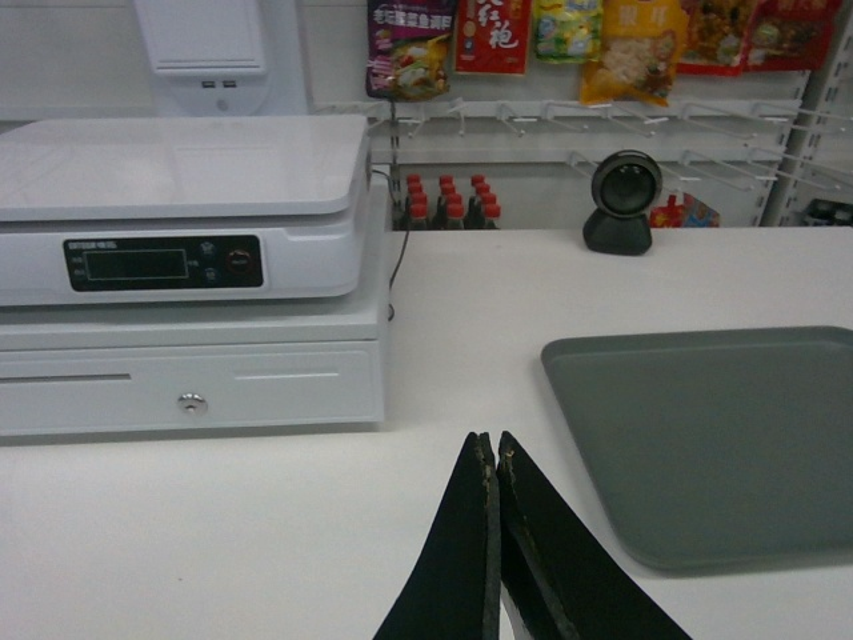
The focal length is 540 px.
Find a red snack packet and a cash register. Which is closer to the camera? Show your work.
Red snack packet: at (491, 35), depth ≈ 102.3 cm
Cash register: at (188, 254), depth ≈ 35.5 cm
Comparison: 35.5 < 102.3
Closer to the camera: cash register
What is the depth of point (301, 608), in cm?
31.5
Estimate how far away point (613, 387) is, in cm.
48.8
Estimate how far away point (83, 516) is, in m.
0.37
